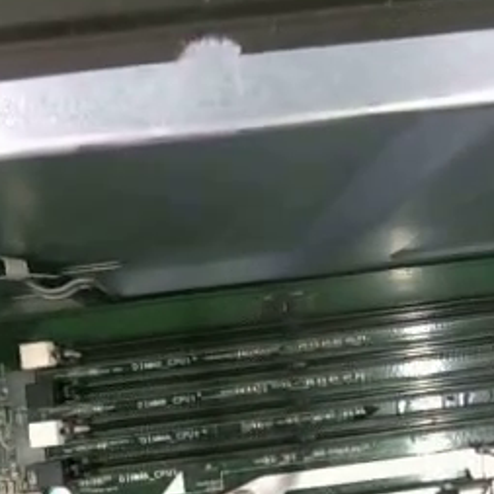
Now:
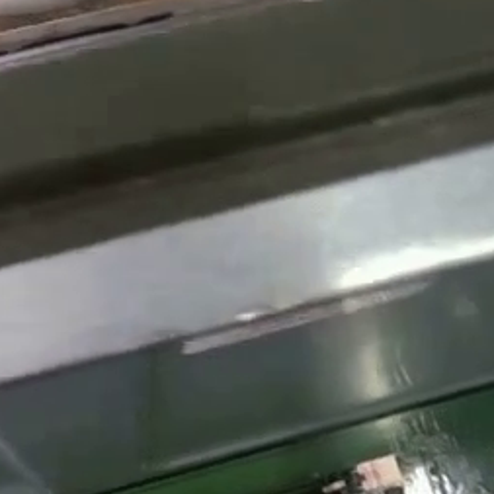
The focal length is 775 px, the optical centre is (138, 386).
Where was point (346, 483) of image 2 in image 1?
out of view
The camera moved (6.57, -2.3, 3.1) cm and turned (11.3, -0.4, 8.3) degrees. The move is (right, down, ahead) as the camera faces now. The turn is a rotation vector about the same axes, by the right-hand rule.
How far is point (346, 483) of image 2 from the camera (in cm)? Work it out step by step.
Same point in image 1: out of view, so can't triangulate
Estimated depth: about 18.1 cm
